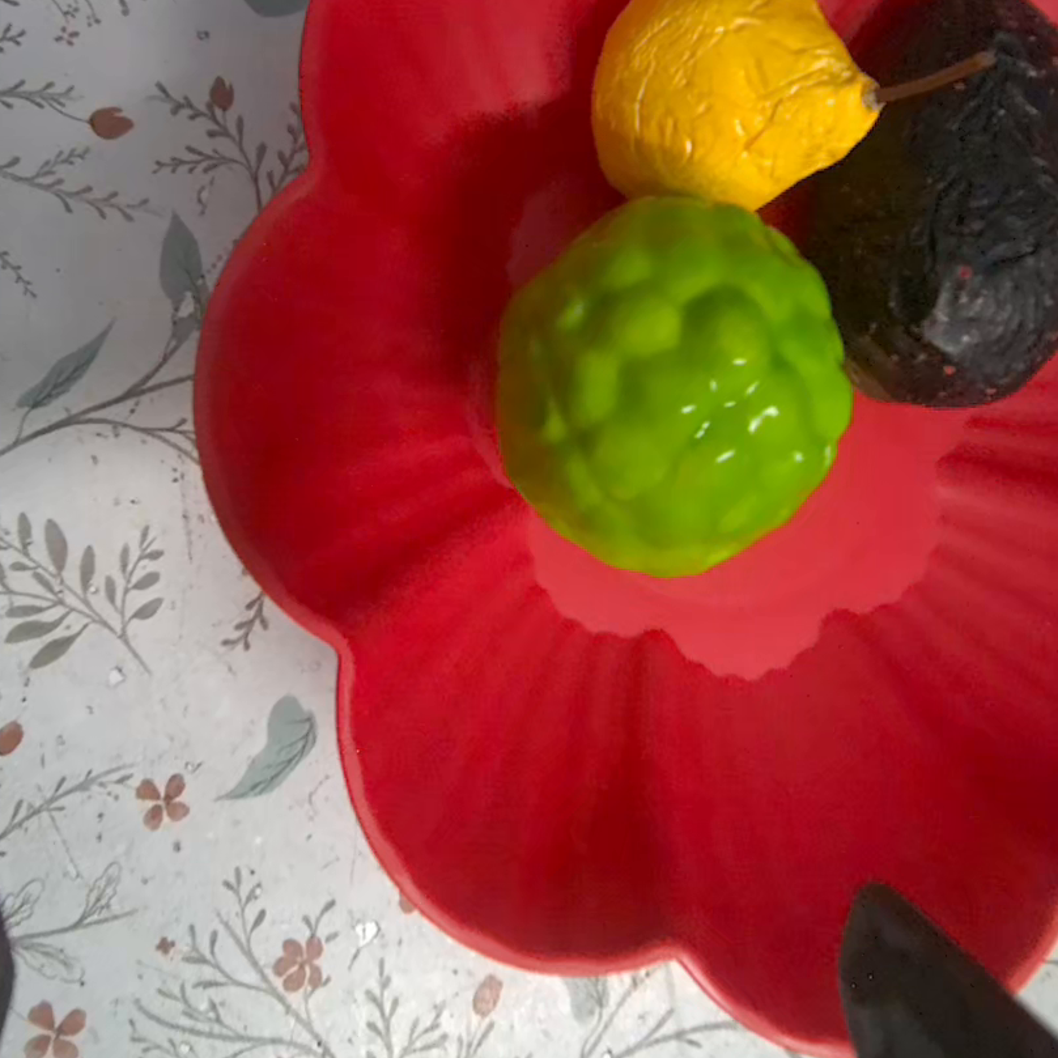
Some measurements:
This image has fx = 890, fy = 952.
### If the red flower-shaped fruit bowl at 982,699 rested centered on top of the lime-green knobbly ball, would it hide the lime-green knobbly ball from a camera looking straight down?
yes

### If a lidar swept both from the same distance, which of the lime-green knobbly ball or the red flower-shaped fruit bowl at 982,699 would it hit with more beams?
the red flower-shaped fruit bowl

